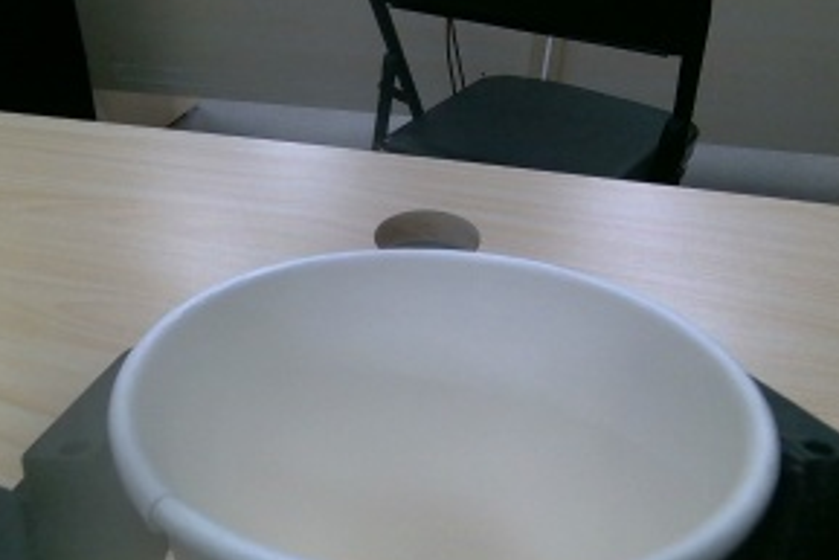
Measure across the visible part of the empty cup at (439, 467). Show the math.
Real size ≈ 6.8 cm
Edges: (117, 467), (776, 467)
Apparent size = 776 − 117 = 659 px
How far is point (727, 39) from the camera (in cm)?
120.7
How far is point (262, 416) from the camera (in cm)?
9.6
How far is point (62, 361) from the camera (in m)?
0.237
